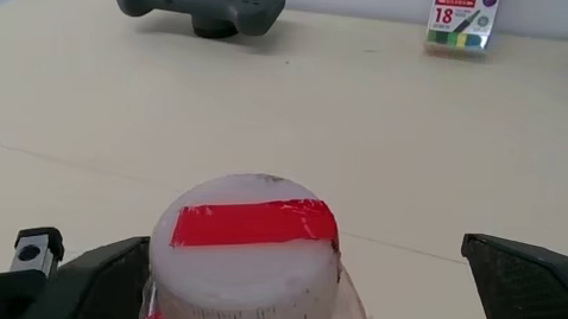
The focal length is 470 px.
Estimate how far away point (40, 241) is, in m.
0.154
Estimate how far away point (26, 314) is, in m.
0.065
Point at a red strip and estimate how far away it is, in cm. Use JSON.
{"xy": [286, 219], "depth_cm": 9.1}
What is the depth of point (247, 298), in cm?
8.1
